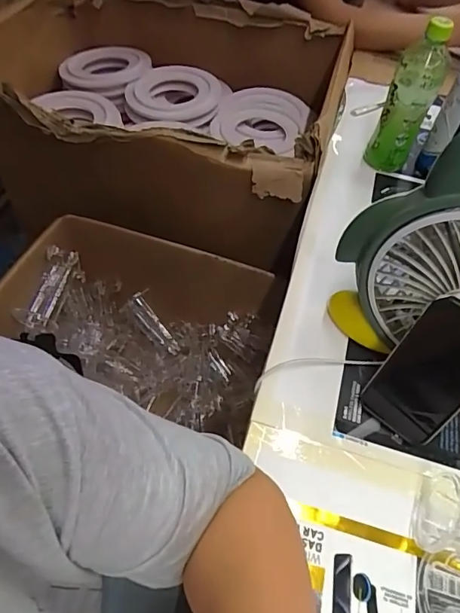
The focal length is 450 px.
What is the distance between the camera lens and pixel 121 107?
3.132 ft

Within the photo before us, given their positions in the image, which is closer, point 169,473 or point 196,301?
point 169,473

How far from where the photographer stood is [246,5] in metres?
0.936

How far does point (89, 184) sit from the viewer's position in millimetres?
915

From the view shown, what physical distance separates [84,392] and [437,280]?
336 millimetres

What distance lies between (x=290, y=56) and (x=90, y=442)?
960 mm

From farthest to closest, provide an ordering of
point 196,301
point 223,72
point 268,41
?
point 223,72
point 268,41
point 196,301

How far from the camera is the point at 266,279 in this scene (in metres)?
0.755

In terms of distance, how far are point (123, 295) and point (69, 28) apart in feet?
2.063

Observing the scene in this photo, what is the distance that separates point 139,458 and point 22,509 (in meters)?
0.072

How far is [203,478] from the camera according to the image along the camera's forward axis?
0.976 ft

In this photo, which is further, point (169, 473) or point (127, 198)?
point (127, 198)

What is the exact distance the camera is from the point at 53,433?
219 millimetres

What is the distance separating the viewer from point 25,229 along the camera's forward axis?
1.592 meters

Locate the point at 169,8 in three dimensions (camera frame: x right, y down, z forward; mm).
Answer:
(-129, -635, 964)

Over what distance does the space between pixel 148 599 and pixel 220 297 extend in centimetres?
48.1

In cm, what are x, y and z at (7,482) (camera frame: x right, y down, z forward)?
(-9.8, 7.8, 20.0)

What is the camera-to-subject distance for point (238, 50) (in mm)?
1000

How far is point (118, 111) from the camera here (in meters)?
0.922

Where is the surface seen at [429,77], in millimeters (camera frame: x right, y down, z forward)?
(261, -299, 592)

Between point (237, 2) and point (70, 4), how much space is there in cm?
35.3

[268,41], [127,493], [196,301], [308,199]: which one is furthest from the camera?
[268,41]

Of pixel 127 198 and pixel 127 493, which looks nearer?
pixel 127 493
